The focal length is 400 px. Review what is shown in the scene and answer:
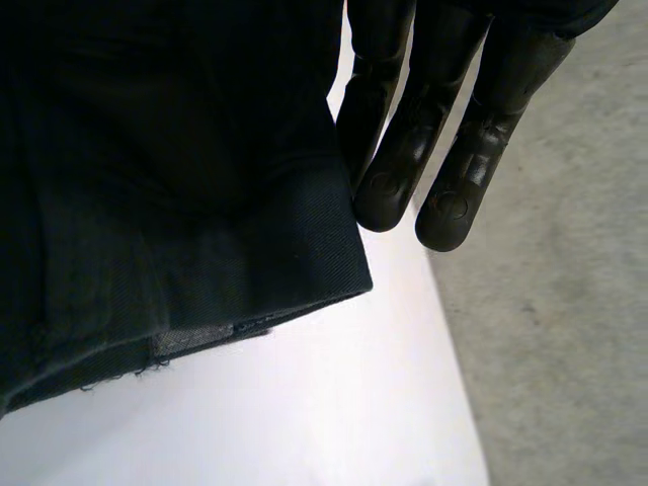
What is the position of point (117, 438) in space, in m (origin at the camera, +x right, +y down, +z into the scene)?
(-0.072, 0.071, 0.140)

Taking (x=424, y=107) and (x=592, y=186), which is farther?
(x=592, y=186)

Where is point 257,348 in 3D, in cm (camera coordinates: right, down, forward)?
(-3.3, 5.8, 21.2)

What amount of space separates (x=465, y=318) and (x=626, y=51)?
358mm

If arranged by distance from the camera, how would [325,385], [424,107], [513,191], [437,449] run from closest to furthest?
[424,107] → [325,385] → [437,449] → [513,191]

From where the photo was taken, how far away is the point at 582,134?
45.6cm

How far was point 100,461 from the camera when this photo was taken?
134 mm

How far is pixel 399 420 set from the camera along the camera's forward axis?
337 millimetres

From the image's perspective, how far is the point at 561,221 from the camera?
475 mm

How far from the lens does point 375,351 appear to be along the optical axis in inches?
13.00

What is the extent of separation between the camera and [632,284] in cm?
44.7

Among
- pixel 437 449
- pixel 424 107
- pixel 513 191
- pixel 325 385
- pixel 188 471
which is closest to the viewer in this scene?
pixel 424 107

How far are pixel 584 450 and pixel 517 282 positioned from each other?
0.714 feet

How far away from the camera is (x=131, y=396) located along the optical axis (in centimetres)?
14.8

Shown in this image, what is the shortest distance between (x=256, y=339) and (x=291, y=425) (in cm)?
5.3

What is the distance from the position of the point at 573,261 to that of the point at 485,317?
12.6 cm

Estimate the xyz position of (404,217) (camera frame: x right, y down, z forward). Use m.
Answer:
(0.106, -0.029, 0.505)

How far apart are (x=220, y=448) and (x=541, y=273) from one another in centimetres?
45.0

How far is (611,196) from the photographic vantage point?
0.449m

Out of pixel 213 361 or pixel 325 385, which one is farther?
pixel 325 385

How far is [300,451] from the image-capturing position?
0.220m

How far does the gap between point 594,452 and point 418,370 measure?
0.902ft
